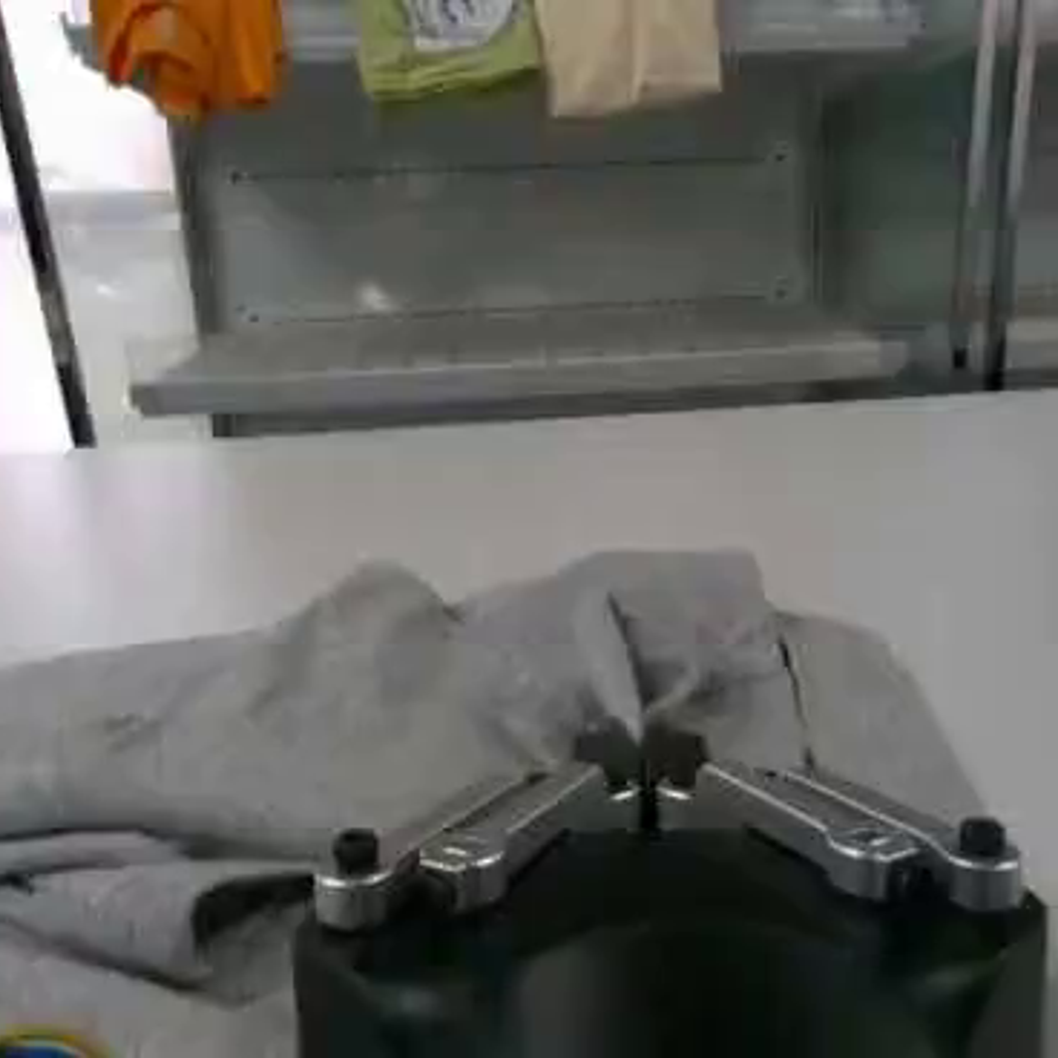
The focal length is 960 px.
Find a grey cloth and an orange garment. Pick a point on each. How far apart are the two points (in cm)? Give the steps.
Grey cloth: at (12, 846), depth ≈ 20.7 cm
Orange garment: at (196, 50), depth ≈ 95.3 cm
Offset across the image ≈ 63.6 cm
Depth offset = 95.3 - 20.7 = 74.6 cm
Total distance = √(offset across the image² + depth offset²) = √(63.6² + 74.6²) = 98.0 cm
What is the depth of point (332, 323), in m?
1.392
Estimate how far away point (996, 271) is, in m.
1.018
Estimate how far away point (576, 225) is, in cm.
141.6
